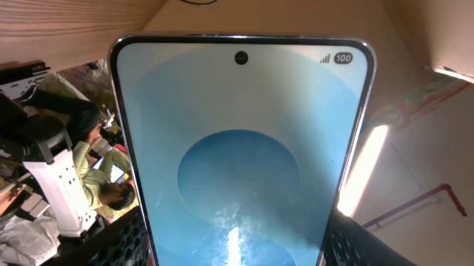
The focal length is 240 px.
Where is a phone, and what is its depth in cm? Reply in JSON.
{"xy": [241, 106], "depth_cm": 7.2}
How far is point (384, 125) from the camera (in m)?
2.26
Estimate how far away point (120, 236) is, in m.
0.08
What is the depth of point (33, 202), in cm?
141.4
